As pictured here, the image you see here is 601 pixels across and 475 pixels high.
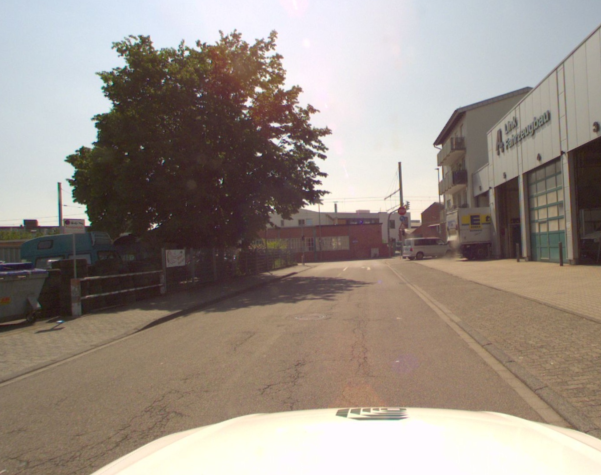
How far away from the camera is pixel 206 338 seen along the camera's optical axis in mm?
8033

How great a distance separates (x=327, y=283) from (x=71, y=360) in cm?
1229

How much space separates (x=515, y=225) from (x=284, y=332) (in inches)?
979

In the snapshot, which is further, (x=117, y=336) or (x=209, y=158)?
(x=209, y=158)

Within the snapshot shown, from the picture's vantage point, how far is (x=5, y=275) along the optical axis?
10.3 meters

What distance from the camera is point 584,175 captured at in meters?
27.0

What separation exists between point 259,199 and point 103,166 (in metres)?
7.44

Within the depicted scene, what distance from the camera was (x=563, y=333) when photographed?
5856mm

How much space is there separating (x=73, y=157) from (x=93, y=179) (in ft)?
12.8

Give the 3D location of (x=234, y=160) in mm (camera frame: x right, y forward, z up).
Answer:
(-2828, 20451, 3452)

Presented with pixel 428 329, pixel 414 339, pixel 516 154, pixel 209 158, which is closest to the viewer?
pixel 414 339

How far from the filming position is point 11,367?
23.3ft

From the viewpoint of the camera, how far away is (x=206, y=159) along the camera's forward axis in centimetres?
2065

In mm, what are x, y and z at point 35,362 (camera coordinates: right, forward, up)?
(-3968, 7301, -1898)

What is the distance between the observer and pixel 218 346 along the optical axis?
7178 mm

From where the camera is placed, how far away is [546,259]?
19902 millimetres

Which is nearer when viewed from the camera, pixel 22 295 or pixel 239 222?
pixel 22 295

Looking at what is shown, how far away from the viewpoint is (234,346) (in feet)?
23.2

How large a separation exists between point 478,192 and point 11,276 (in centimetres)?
2928

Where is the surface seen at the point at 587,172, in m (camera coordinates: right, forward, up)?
(19.77, 27.03, 4.47)

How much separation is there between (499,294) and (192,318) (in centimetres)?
774

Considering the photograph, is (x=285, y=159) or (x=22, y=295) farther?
(x=285, y=159)

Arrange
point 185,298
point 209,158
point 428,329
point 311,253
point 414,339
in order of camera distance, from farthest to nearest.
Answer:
point 311,253 → point 209,158 → point 185,298 → point 428,329 → point 414,339
